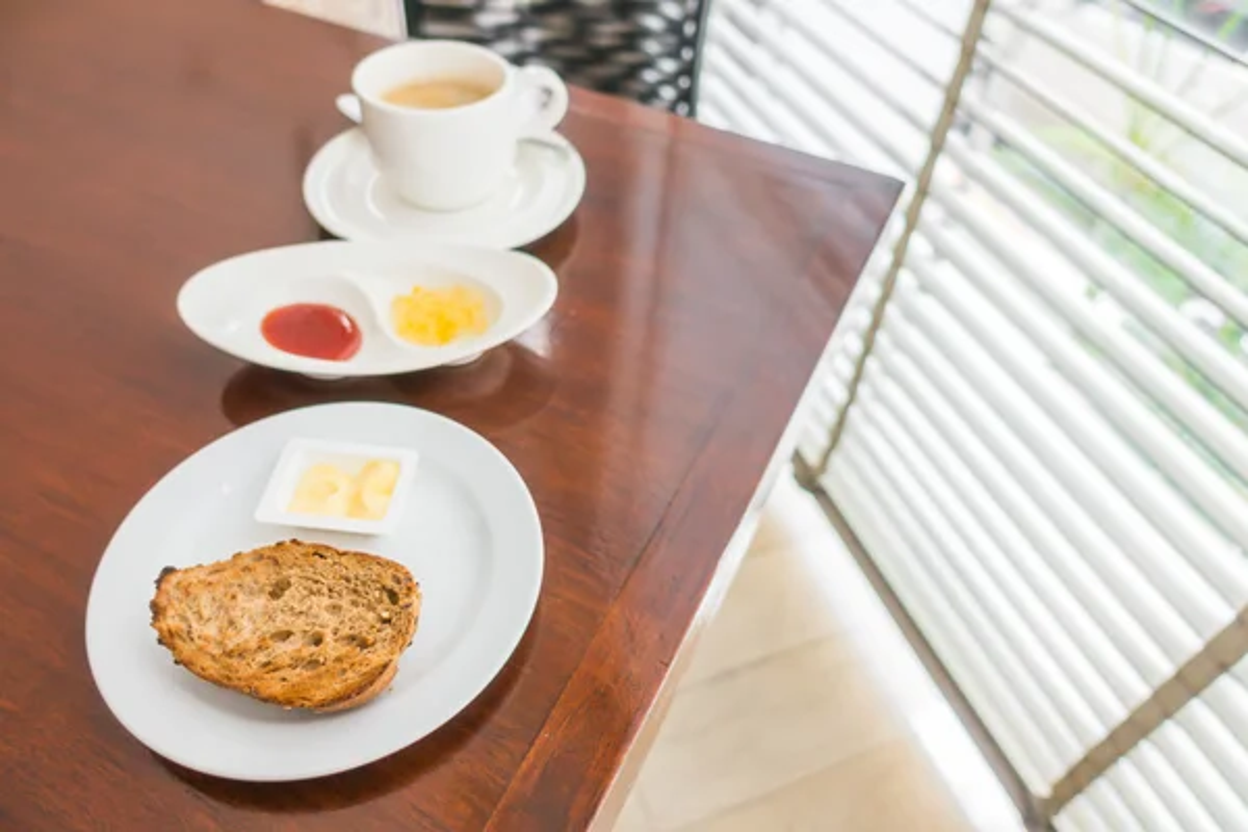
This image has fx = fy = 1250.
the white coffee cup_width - 9.5 cm
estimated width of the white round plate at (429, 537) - 20.4 cm
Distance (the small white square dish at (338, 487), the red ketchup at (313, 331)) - 10.5 cm
